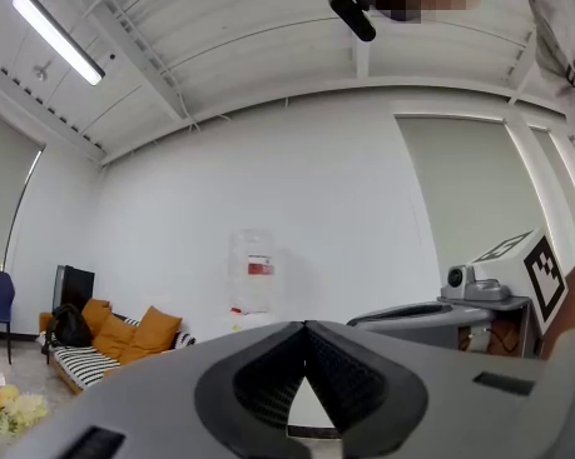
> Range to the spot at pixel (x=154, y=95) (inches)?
Close to 62.3 in.
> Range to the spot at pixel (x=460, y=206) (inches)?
Close to 44.9 in.
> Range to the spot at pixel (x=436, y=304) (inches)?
Close to 5.6 in.
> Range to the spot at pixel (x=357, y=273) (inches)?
Close to 44.3 in.
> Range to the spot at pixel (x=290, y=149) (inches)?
Close to 62.4 in.
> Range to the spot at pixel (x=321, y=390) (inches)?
Close to 3.3 in.
